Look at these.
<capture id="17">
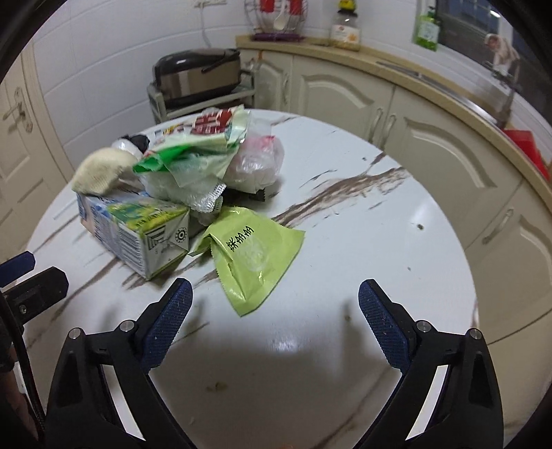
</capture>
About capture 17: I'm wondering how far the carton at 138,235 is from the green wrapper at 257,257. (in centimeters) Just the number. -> 8.2
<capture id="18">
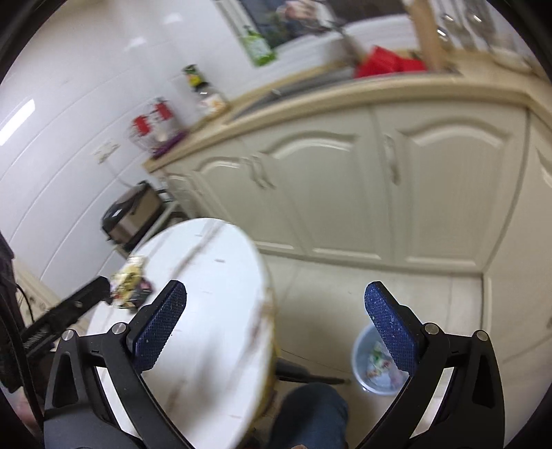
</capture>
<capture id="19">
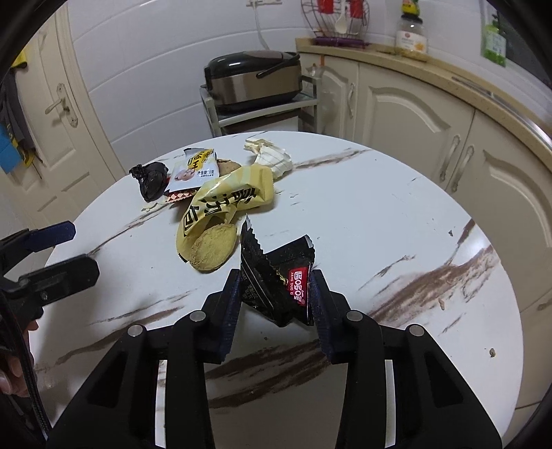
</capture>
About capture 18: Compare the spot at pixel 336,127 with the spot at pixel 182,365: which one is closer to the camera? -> spot at pixel 182,365
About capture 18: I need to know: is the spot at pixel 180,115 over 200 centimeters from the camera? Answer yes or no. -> No.
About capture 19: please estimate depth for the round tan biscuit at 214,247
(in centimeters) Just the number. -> 15.2
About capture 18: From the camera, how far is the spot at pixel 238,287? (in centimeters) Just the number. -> 27.0
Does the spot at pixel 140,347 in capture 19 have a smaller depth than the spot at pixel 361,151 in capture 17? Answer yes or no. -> Yes.
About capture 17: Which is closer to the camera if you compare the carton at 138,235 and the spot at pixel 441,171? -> carton at 138,235
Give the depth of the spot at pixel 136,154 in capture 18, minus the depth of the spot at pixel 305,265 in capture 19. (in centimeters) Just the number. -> 98.8
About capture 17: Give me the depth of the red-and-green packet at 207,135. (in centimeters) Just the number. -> 13.3
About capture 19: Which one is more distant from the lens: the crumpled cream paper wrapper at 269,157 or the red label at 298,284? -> crumpled cream paper wrapper
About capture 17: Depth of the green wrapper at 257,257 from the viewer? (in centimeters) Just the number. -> 14.8
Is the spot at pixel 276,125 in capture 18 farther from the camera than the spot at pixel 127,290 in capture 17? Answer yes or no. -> Yes.
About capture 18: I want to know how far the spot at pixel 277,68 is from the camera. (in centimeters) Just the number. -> 93.1
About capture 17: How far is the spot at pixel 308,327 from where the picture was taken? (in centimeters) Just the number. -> 12.8
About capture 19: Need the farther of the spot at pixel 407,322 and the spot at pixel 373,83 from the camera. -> spot at pixel 373,83
